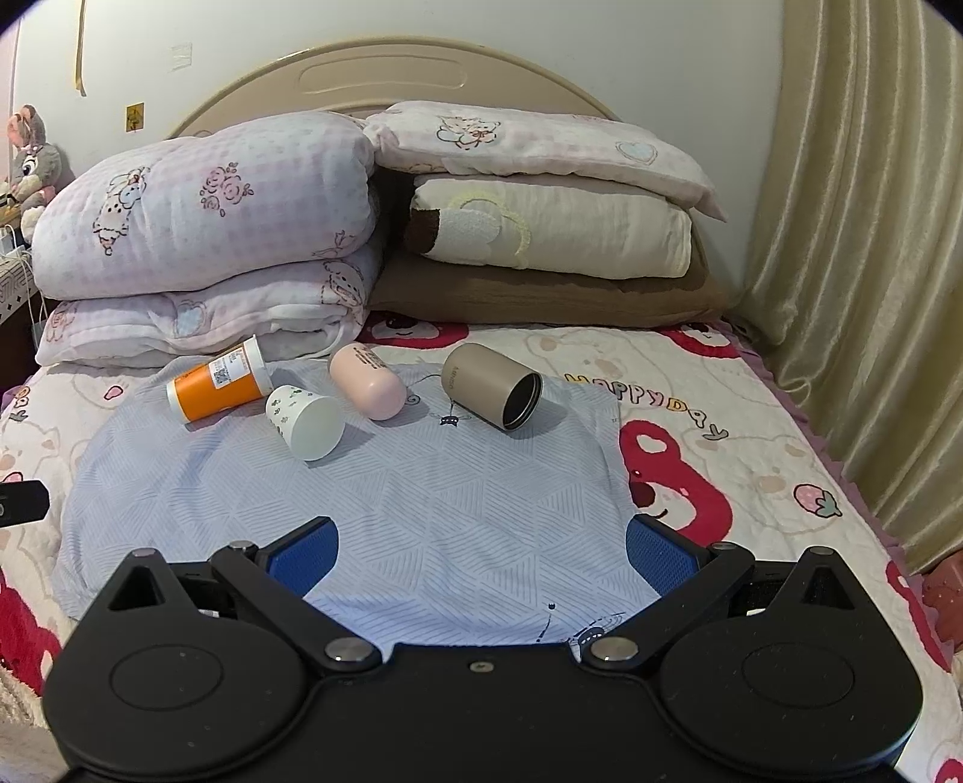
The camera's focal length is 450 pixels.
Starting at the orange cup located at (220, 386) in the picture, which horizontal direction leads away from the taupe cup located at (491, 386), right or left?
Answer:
Left
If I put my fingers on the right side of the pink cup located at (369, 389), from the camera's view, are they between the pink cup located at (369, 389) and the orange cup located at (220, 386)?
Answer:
No
